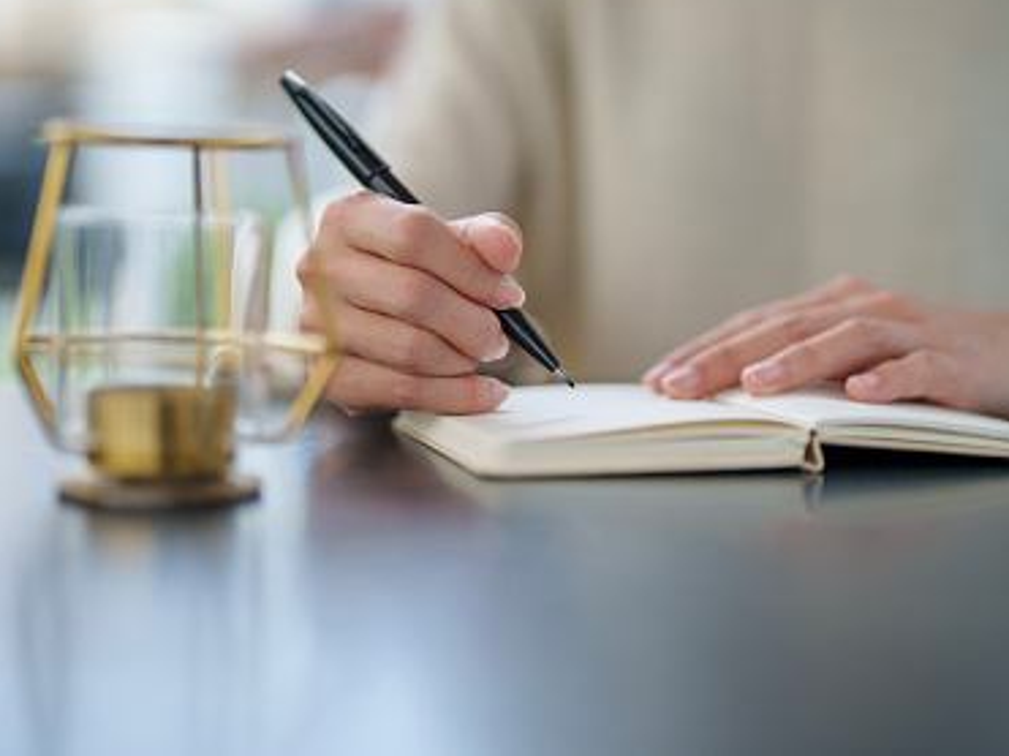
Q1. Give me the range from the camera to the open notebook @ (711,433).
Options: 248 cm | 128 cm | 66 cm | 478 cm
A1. 66 cm

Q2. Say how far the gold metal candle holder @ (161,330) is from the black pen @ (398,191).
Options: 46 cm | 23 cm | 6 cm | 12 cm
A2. 12 cm

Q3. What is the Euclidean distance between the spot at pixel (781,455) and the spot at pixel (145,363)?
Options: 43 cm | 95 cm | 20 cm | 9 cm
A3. 20 cm

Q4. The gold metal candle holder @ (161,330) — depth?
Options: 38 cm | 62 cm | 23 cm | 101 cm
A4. 62 cm

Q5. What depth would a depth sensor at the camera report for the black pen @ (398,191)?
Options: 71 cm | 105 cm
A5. 71 cm

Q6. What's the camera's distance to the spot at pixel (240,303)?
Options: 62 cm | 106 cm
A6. 62 cm

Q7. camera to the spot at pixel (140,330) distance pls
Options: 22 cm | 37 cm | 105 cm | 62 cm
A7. 62 cm

